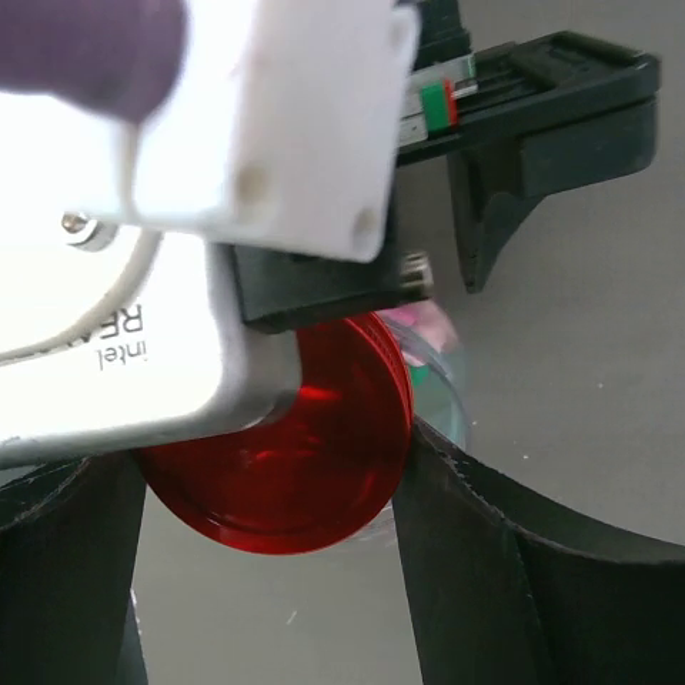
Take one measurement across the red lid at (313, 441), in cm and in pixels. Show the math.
True span ≈ 6.0 cm
Endpoints: (197, 530), (406, 372)
Span in pixels = sqrt((406 - 197)^2 + (530 - 372)^2) = 262 px
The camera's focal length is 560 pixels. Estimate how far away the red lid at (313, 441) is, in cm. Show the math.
Depth = focal length * true span / span in pixels = 560 * 6.0 / 262 = 12.8 cm
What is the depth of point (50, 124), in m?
0.050
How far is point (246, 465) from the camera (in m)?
0.124
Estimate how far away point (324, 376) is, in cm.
11.6
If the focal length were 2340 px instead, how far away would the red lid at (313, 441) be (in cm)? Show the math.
Depth = focal length * true span / span in pixels = 2340 * 6.0 / 262 = 53.6 cm
